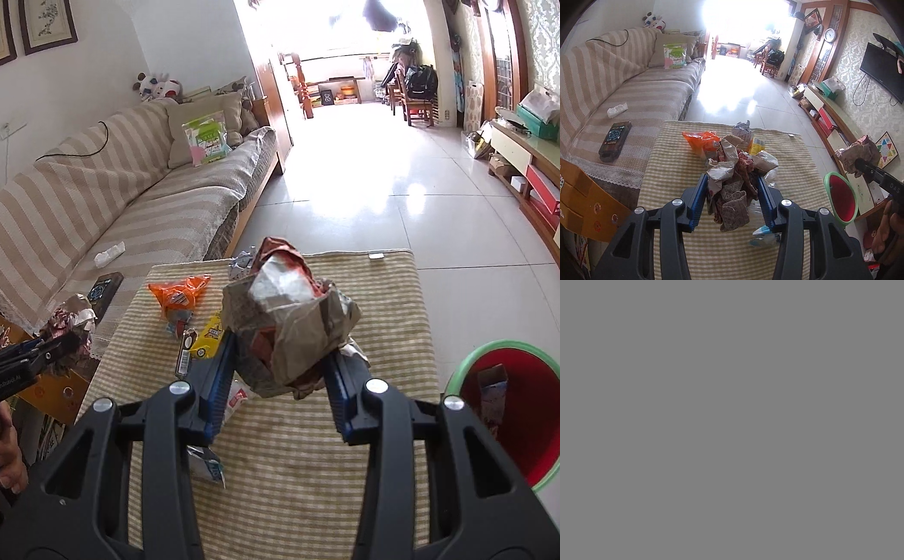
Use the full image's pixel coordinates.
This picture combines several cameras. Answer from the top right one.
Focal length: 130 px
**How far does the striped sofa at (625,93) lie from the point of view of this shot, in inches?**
24.0 inches

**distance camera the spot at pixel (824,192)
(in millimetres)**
338 millimetres

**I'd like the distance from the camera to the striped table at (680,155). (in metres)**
0.336 metres

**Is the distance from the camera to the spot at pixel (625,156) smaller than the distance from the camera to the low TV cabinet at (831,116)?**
Yes

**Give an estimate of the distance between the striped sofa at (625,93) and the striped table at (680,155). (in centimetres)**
74.1 centimetres

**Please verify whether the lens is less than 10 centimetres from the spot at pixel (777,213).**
Yes

